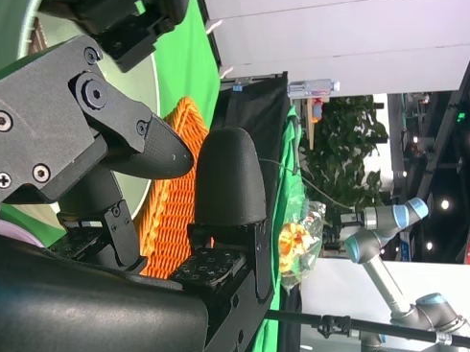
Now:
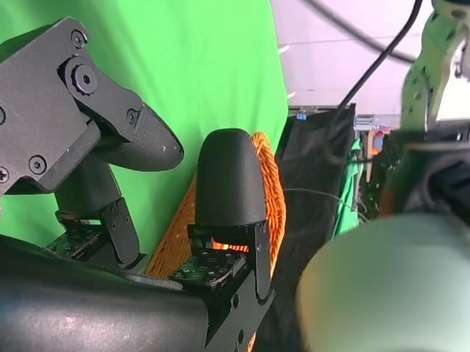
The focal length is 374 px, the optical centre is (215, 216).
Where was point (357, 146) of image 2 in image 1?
[293, 112]
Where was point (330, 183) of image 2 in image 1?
[270, 150]
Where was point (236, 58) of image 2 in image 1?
hidden
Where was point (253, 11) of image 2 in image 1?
out of view
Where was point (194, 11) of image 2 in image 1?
out of view
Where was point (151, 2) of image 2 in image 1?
out of view
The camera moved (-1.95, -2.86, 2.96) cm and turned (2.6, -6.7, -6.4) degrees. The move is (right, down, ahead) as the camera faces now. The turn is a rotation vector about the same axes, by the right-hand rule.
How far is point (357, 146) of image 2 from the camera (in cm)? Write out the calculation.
Same point in image 1: (293, 112)
Lens distortion: small
Corrected for the turn = (293, 112) rotated by (-2.6, 6.7, 6.4) degrees = (349, 139)
Disparity in x = 349 - 357 = -8 px, too small to triangulate
Depth by eye ≈ 124.1 cm
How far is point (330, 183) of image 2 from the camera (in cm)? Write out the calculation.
Same point in image 1: (270, 150)
Lens distortion: small
Corrected for the turn = (270, 150) rotated by (-2.6, 6.7, 6.4) degrees = (321, 175)
Disparity in x = 321 - 330 = -9 px, too small to triangulate
Depth by eye ≈ 110.9 cm
